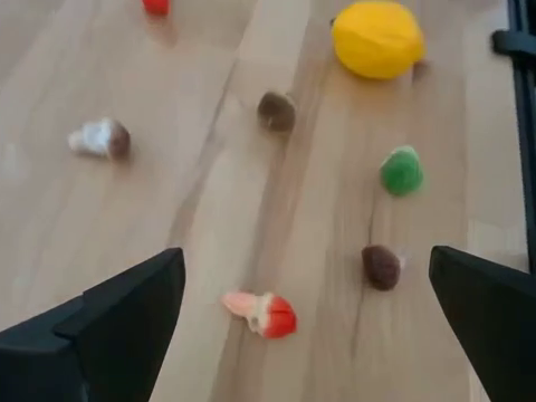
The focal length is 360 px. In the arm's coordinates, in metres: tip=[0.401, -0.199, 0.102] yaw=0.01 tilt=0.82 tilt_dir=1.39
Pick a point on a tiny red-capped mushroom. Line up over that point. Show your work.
Tiny red-capped mushroom: pixel (267, 312)
Where the gripper would land: (257, 314)
Error right in the image ≈ 0.005 m
Error up in the image ≈ 0.001 m
Image right, in the arm's axes = (cos(yaw), sin(yaw)) = (cos(0.01), sin(0.01)) = (1.000, 0.010)
Image up, in the arm's axes = (-sin(yaw), cos(yaw)) = (-0.010, 1.000)
Move = error right · image right + error up · image up = 0.005 · (1.000, 0.010) + 0.001 · (-0.010, 1.000) = (0.005, 0.001) m
Goal = tip + move = (0.401, -0.199) + (0.005, 0.001) = (0.406, -0.198) m
Length of the move = √(0.005² + 0.001²) = 0.005 m
Lined up before moving (within 0.02 m)? 0.005 < 0.02, so yes
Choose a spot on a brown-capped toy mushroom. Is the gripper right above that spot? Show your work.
Brown-capped toy mushroom: pixel (102, 140)
Where the gripper would land: (257, 314)
Error right in the image ≈ -0.094 m
Error up in the image ≈ 0.097 m
Image right, in the arm's axes = (cos(yaw), sin(yaw)) = (cos(0.01), sin(0.01)) = (1.000, 0.010)
Image up, in the arm's axes = (-sin(yaw), cos(yaw)) = (-0.010, 1.000)
Move = error right · image right + error up · image up = -0.094 · (1.000, 0.010) + 0.097 · (-0.010, 1.000) = (-0.095, 0.096) m
Goal = tip + move = (0.401, -0.199) + (-0.095, 0.096) = (0.306, -0.103) m
Length of the move = √((-0.095)² + 0.096²) = 0.135 m
Lined up (within 0.02 m)? 0.135 ≥ 0.02, so no
